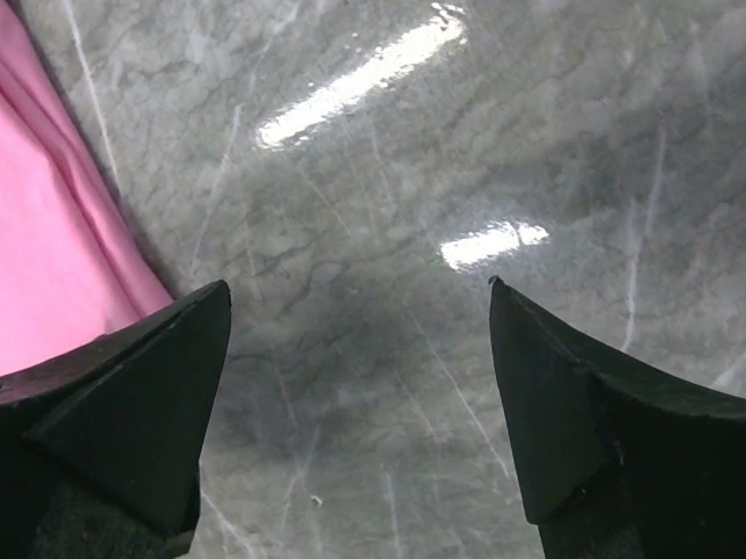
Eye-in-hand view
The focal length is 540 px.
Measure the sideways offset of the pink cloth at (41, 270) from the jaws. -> 17.1 centimeters left
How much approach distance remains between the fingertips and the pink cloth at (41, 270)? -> ~7.9 centimeters
